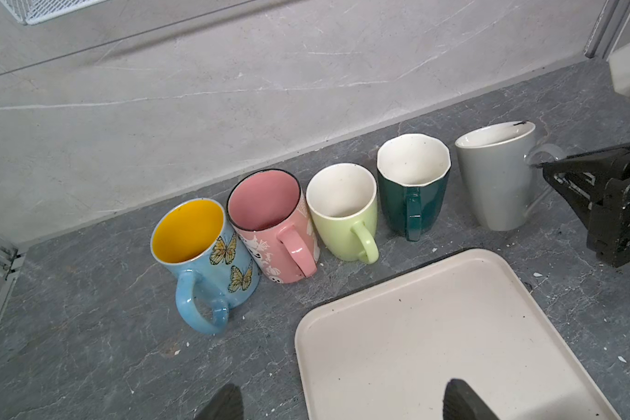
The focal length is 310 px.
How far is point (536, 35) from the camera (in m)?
0.588
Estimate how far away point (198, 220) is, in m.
0.378
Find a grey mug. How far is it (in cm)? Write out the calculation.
Position in the image: (497, 180)
Edges: (502, 123), (527, 216)
Apparent span = sqrt((527 - 502)**2 + (216 - 123)**2) = 96 px
True span ~ 10.7 cm
Depth = focal length * true span / apparent span = 310 * 10.7 / 96 = 34.6 cm
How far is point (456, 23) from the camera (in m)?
0.530
